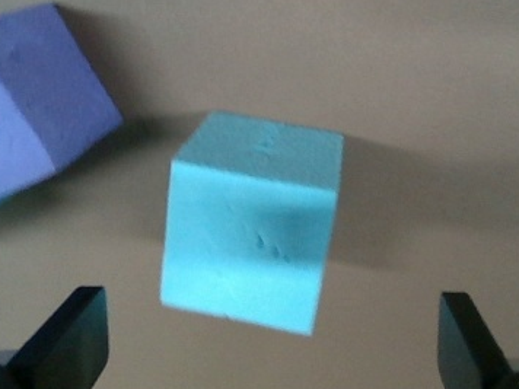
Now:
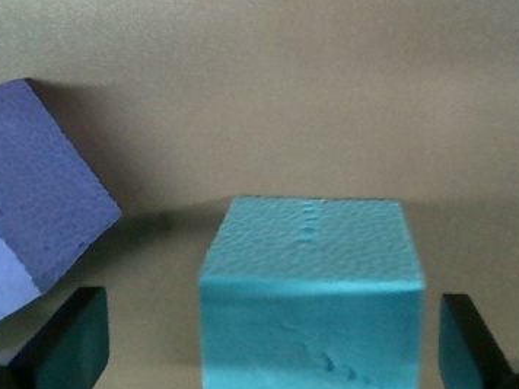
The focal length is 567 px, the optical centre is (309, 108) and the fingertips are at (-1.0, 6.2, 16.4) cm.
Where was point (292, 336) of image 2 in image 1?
[236, 217]
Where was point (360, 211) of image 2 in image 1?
[309, 137]
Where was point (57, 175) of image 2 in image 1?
[74, 83]
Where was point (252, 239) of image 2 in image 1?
[219, 144]
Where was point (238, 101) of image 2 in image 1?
[223, 37]
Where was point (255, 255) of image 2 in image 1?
[218, 155]
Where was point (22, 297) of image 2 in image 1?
[42, 173]
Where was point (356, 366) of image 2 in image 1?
[280, 247]
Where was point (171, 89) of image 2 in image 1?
[170, 23]
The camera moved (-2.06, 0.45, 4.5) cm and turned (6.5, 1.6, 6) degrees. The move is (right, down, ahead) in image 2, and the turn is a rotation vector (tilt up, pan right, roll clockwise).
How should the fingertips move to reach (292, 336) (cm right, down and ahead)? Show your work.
In image 1: (236, 217)
Lens distortion: small
Without the rotation = (236, 217) rotated by (-6.5, -1.6, -6) degrees = (233, 294)
Disparity in x = 233 − 292 = -59 px
Pixels from centre = 233 − 309 = -76 px
Depth = (focal length × move right − pixels from centre × move ahead) ÷ disparity = (567 × (-2.06) − (-76) × 4.5) ÷ (-59) = (-1168.02 − (-342)) ÷ (-59) = -826.02 ÷ (-59) = 14.0 cm
Right of the camera = (x − centre x) × depth ÷ focal length = (292 − 309) × 14.0 ÷ 567 = -0.4 cm
Down from the camera = (y − centre y) × depth ÷ focal length = (336 − 108) × 14.0 ÷ 567 = 5.6 cm
From the fingertips = (right, down, depth) − fingertips = (-0.4, 5.6, 14.0) − (-1.0, 6.2, 16.4) = (0.6, -0.6, -2.4) cm
Would closing now pinch that exact spot? yes
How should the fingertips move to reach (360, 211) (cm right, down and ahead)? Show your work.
In image 1: (309, 137)
Lens distortion: small
Without the rotation = (309, 137) rotated by (-6.5, -1.6, -6) degrees = (300, 203)
Disparity in x = 300 − 360 = -60 px
Pixels from centre = 300 − 309 = -9 px
Depth = (focal length × move right − pixels from centre × move ahead) ÷ disparity = (567 × (-2.06) − (-9) × 4.5) ÷ (-60) = (-1168.02 − (-40.5)) ÷ (-60) = -1127.52 ÷ (-60) = 18.8 cm
Right of the camera = (x − centre x) × depth ÷ focal length = (360 − 309) × 18.8 ÷ 567 = 1.7 cm
Down from the camera = (y − centre y) × depth ÷ focal length = (211 − 108) × 18.8 ÷ 567 = 3.4 cm
From the fingertips = (right, down, depth) − fingertips = (1.7, 3.4, 18.8) − (-1.0, 6.2, 16.4) = (2.7, -2.8, 2.4) cm
Would closing now pinch that exact spot? no
